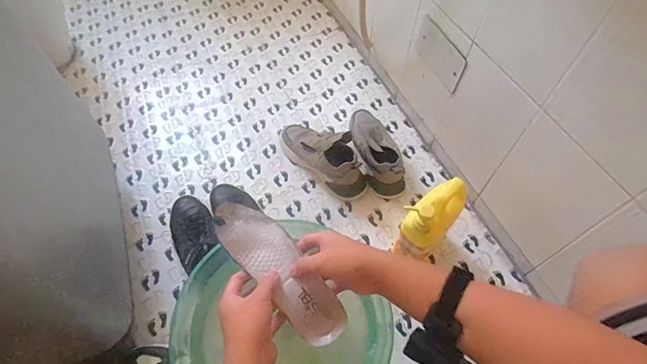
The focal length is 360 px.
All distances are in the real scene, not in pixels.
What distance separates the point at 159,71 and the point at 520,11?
3.409 feet

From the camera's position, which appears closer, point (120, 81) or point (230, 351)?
point (230, 351)

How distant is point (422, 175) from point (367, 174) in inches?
5.94

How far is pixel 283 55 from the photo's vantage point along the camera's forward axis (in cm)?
123.1

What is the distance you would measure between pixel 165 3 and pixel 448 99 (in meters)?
1.140

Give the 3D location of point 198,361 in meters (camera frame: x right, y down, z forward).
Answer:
(-0.191, 0.274, 0.556)

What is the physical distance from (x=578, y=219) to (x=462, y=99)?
0.338 m

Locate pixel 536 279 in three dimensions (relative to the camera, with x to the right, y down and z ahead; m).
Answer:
(0.467, 0.213, 0.798)

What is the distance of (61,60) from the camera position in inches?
46.78

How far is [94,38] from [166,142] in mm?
578

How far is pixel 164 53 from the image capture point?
1.232 m

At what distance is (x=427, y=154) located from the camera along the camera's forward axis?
3.332ft

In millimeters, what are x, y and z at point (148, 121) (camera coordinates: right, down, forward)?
(-517, -180, 1074)

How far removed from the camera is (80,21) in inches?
51.54

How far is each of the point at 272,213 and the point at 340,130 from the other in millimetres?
326

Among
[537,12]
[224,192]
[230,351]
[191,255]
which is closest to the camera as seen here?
[230,351]

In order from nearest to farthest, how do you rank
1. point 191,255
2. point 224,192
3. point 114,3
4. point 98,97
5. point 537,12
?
point 537,12 < point 191,255 < point 224,192 < point 98,97 < point 114,3

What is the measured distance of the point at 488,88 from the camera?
0.741 metres

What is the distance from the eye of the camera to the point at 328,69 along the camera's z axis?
1.196 metres

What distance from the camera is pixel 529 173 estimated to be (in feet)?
2.400

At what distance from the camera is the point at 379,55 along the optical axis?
110.9 centimetres

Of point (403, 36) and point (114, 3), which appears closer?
point (403, 36)

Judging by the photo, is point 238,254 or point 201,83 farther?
point 201,83
